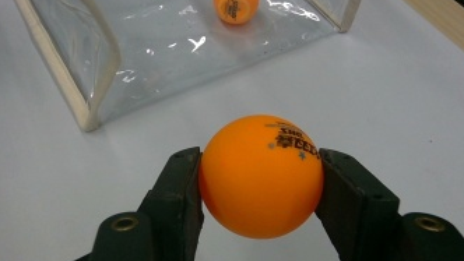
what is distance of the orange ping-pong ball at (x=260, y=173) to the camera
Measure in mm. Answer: About 79 millimetres
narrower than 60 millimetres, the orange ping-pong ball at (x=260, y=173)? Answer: Yes
